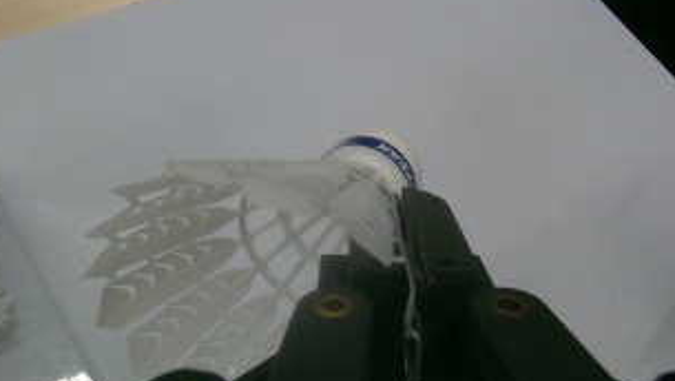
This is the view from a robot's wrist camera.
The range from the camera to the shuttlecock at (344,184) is 11.8 cm.
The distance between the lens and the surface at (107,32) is 30.8 cm.
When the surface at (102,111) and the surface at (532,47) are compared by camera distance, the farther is the surface at (532,47).
